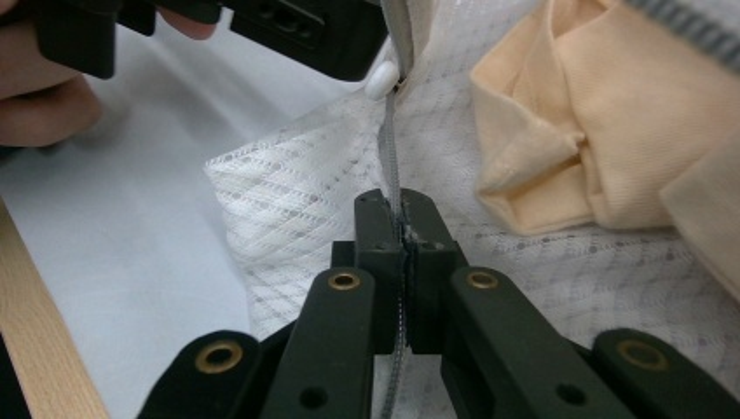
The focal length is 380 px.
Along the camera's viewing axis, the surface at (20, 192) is 15.1 cm out.
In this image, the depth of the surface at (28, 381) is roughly 11.1 cm.
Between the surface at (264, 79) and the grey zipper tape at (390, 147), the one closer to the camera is the grey zipper tape at (390, 147).
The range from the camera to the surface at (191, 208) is 13.4 cm.
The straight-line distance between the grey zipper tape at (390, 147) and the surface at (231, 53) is 11.0 cm.
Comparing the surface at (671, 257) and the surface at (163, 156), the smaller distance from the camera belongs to the surface at (671, 257).
